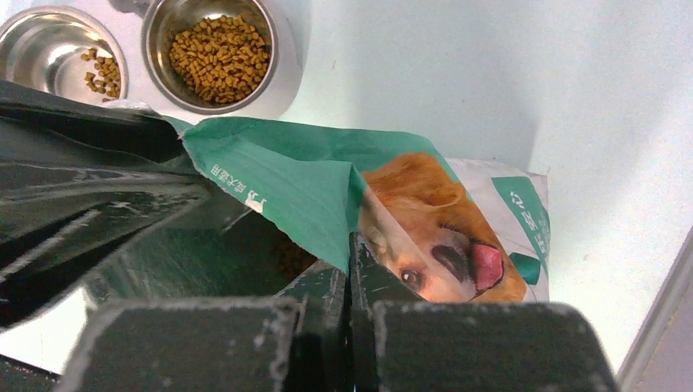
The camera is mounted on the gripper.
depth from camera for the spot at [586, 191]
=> 41.9 cm
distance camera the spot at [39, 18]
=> 34.2 cm
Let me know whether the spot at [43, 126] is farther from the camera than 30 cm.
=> No
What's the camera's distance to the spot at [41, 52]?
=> 36.4 cm
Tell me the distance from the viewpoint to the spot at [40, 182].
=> 9.8 cm
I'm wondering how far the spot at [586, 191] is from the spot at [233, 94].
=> 42.1 cm
